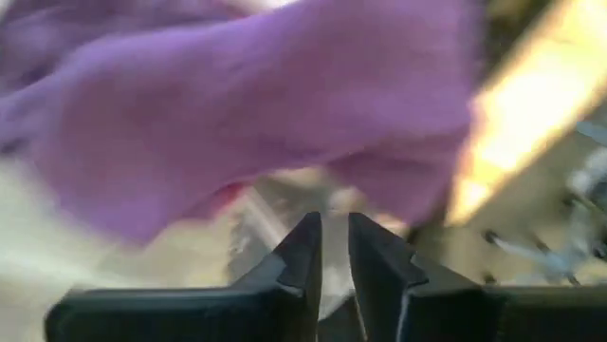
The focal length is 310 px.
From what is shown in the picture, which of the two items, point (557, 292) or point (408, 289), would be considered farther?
point (408, 289)

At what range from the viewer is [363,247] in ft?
0.278

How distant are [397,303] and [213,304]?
43 millimetres

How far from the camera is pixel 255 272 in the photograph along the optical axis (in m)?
0.064

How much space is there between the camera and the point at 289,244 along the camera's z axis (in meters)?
0.078

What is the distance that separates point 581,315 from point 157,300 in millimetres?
48

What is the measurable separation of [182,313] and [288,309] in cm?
1.3

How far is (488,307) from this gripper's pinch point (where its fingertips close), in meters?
0.073

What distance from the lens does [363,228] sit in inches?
3.51

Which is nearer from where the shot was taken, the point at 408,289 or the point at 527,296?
the point at 527,296

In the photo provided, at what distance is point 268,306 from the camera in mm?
34

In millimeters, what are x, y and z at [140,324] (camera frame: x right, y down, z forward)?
(-19, 17, 35)

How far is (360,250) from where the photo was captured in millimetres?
88

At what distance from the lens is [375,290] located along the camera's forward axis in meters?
0.077

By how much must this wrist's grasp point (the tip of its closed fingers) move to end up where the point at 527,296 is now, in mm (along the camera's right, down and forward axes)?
(14, -4, -75)

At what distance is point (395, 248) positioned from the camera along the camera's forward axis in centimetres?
7.6

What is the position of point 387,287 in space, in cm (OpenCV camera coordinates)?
(1.8, 2.6, 6.9)

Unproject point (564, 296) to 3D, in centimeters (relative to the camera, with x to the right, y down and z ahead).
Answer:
(2.9, 1.4, 3.5)

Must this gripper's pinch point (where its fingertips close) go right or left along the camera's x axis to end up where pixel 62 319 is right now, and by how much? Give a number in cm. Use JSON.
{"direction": "left", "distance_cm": 3.9}

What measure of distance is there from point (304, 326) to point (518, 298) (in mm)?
36

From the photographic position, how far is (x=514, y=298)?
0.034m
